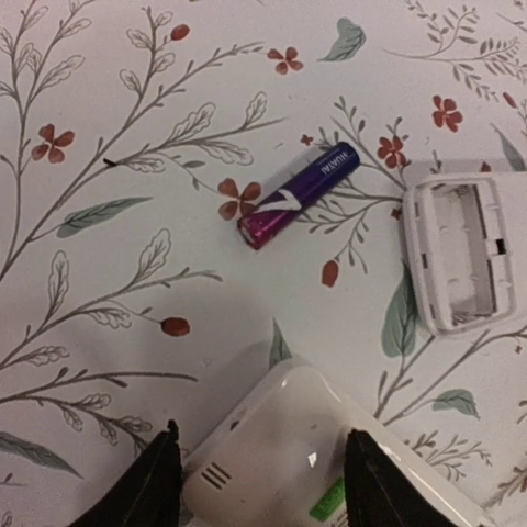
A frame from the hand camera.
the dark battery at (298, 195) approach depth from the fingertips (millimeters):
40
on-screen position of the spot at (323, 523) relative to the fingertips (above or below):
below
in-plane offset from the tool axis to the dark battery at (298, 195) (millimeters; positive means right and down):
[10, -58]
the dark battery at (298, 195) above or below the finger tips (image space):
above
